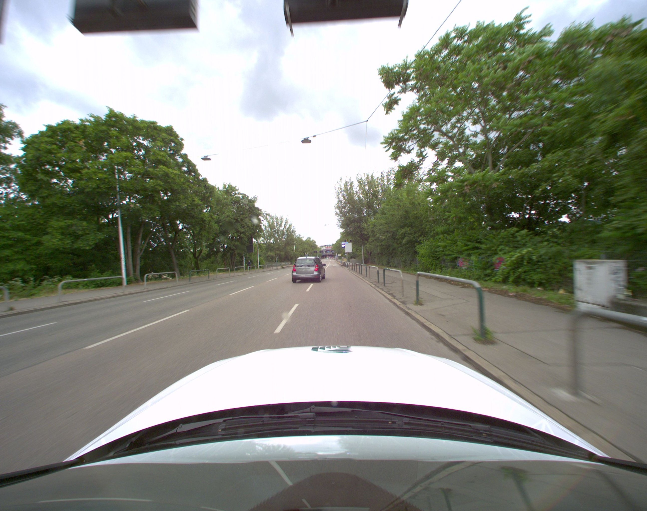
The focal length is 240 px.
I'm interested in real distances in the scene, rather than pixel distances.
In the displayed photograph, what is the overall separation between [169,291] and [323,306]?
1007 cm

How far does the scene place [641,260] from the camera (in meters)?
5.68

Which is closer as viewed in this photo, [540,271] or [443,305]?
[443,305]

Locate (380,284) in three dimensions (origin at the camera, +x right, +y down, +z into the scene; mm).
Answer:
(2677, 1522, 12460)

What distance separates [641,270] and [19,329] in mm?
14809

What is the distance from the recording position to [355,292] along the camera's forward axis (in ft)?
33.6

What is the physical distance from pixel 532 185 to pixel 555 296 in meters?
7.81

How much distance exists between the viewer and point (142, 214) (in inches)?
640

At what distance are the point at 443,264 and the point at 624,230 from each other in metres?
10.5

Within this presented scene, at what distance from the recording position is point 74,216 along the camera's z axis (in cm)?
1898

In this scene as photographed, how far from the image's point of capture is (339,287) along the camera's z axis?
12.0 metres

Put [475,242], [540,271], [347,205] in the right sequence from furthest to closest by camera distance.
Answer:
[347,205]
[475,242]
[540,271]

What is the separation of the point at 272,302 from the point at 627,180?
10189 millimetres

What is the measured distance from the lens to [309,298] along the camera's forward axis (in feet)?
28.7

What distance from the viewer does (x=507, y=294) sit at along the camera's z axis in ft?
25.7

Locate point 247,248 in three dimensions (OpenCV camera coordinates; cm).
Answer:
(-1334, -92, 3994)

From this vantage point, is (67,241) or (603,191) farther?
(67,241)

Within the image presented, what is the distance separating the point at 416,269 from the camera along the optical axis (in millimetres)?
21204

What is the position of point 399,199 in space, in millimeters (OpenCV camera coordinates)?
(6362, -4804, 21625)

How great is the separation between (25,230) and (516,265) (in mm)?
28241

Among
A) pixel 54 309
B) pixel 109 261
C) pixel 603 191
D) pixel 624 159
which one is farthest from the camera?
pixel 109 261

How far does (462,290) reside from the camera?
9.16 meters

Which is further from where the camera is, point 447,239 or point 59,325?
point 447,239
